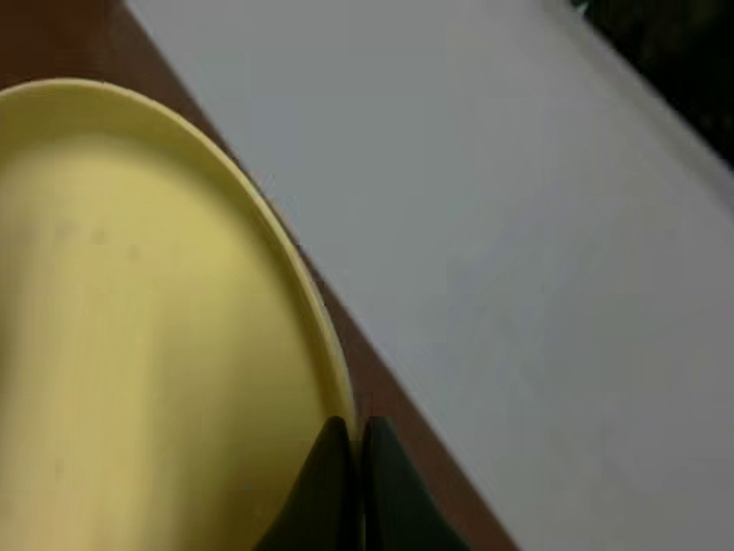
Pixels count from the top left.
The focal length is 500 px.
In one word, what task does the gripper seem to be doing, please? Grasping
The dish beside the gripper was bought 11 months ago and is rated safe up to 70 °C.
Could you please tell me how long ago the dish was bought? The dish was bought 11 months ago.
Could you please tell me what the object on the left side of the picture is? A yellow plate or shallow bowl
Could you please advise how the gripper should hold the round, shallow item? Gently, by its rim
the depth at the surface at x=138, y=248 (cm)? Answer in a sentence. From the viewpoint of this photo, the surface at x=138, y=248 is 13.2 cm away.
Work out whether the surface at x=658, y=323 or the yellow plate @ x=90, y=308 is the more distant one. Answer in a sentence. Of the surface at x=658, y=323 and the yellow plate @ x=90, y=308, the one sitting further away is the surface at x=658, y=323.
